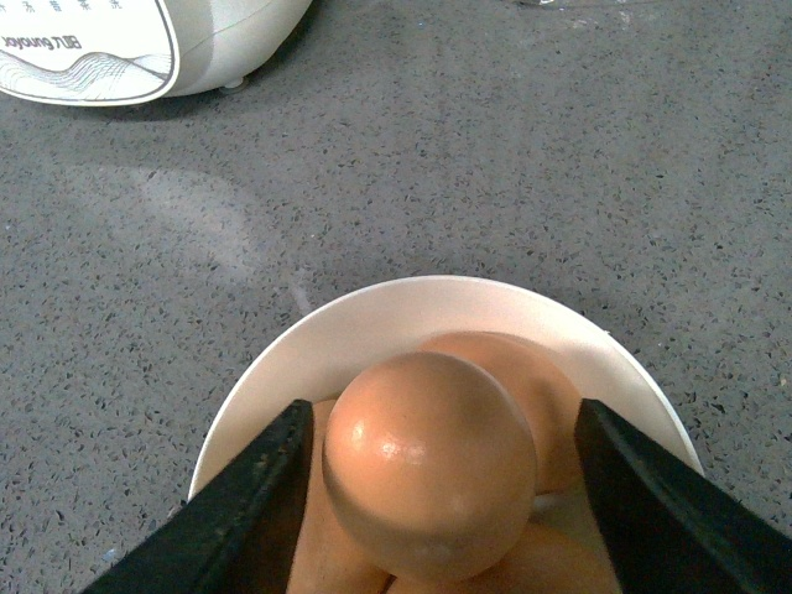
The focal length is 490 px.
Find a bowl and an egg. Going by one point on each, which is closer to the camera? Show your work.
Bowl: pixel (378, 322), depth ~ 14.1 cm
Egg: pixel (430, 467), depth ~ 8.0 cm
Depths: 8.0 < 14.1
Closer: egg
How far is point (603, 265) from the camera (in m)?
0.191
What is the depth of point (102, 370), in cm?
19.5
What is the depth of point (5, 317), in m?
0.219
